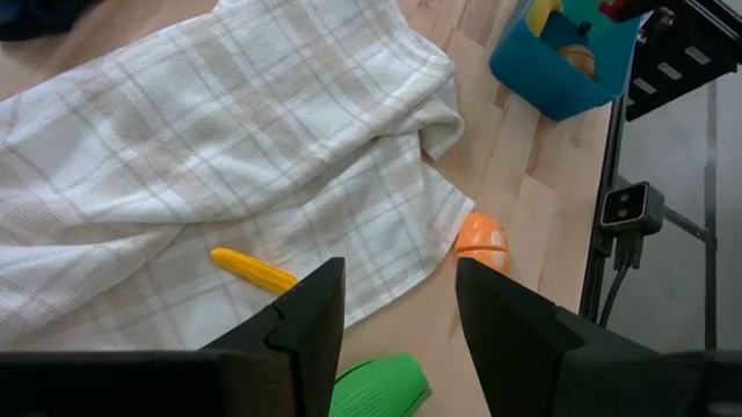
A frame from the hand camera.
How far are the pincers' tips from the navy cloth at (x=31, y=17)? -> 31.1 cm.
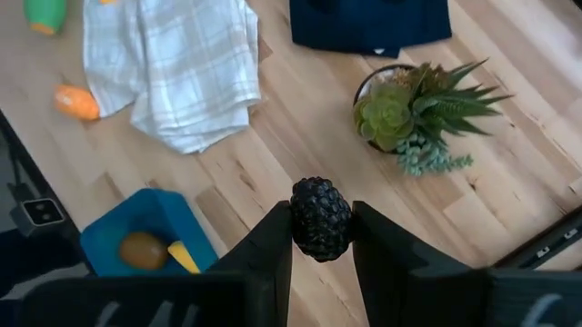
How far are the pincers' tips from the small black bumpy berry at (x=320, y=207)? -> 1.5 cm.
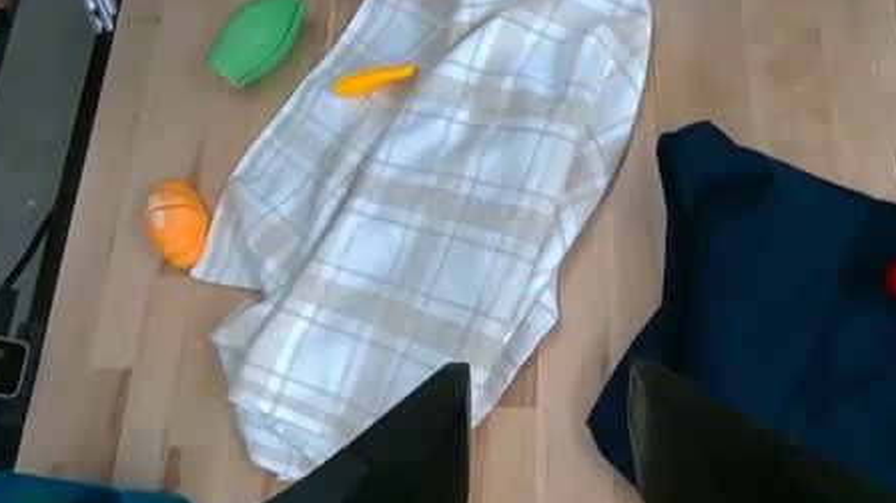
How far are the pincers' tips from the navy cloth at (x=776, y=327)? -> 26.7 cm.
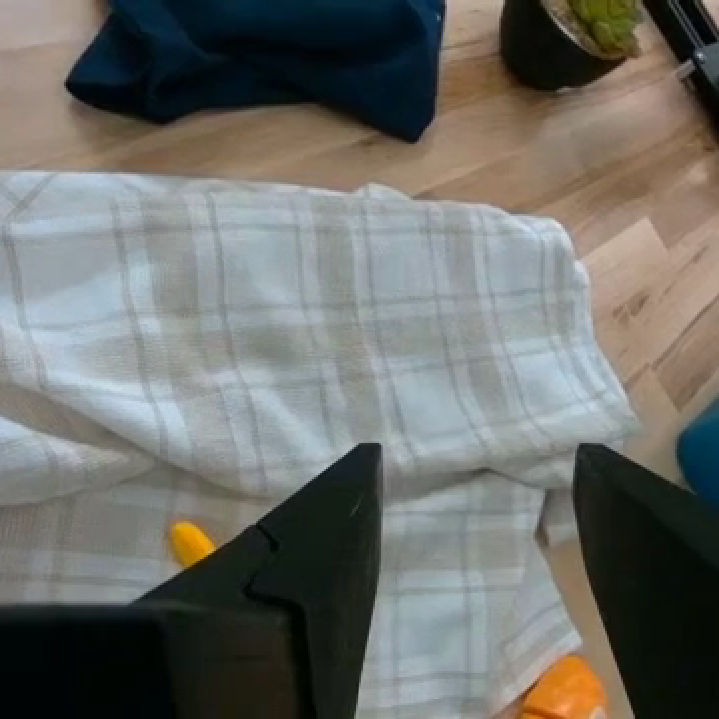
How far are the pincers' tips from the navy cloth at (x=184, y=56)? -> 27.6 cm.
